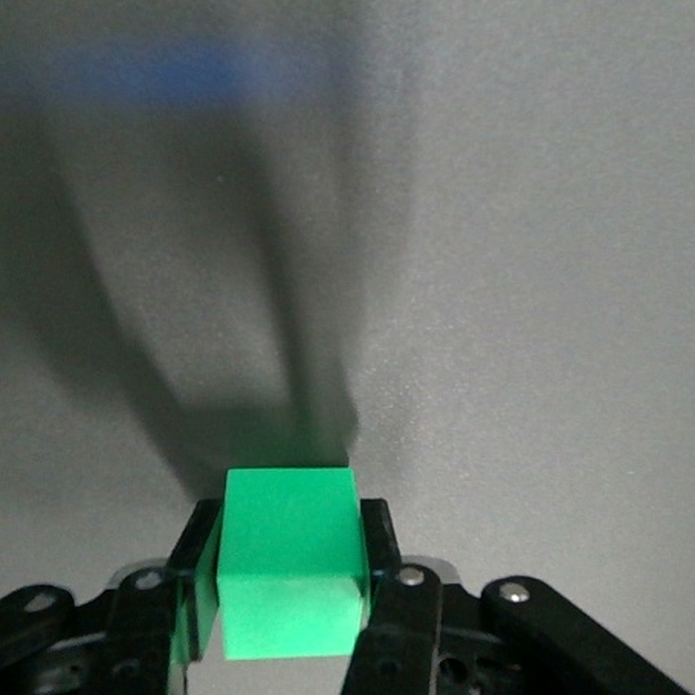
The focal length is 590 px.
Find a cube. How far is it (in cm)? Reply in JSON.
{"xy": [289, 558], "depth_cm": 13.5}
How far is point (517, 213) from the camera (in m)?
0.127
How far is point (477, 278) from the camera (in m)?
0.135
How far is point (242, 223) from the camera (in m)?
0.121
